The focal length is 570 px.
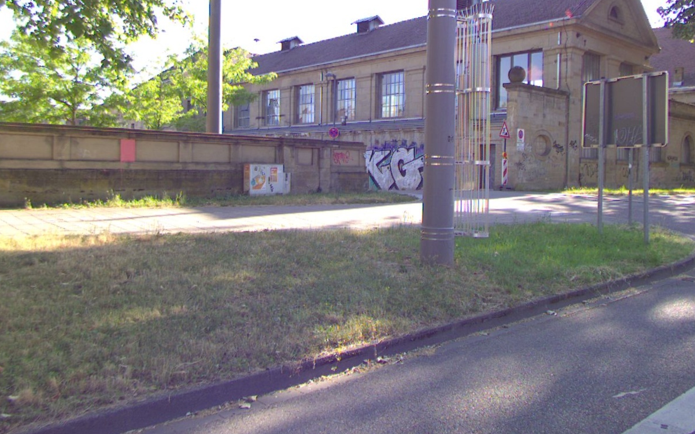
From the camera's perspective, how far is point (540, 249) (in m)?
8.56

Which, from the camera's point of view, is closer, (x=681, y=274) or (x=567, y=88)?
(x=681, y=274)

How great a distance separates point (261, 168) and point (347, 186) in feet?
11.9

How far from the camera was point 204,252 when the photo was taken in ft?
25.1

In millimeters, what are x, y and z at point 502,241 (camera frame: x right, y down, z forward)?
(2358, 356, 8973)

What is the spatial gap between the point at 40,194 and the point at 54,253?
247 inches

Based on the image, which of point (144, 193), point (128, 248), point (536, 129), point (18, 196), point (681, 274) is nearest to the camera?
point (128, 248)

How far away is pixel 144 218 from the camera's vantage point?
10.5 metres

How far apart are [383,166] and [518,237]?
21787mm

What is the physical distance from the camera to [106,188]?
13170mm

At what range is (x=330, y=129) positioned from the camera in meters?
33.4

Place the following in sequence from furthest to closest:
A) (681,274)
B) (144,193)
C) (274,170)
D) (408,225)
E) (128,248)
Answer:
(274,170) > (144,193) > (408,225) > (681,274) > (128,248)

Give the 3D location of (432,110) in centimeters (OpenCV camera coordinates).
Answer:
(110, -134, 748)

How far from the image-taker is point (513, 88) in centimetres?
2482

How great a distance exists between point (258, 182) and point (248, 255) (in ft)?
27.0

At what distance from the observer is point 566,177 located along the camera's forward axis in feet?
91.3

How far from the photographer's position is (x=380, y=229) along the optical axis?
10.1 metres

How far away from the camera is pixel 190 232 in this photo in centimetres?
897

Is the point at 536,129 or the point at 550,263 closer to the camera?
the point at 550,263

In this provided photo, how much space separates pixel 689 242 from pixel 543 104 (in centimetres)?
1714

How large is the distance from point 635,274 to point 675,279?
71 cm

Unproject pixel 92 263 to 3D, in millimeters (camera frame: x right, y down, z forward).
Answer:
(-2981, 521, 6624)

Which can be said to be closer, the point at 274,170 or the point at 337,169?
the point at 274,170
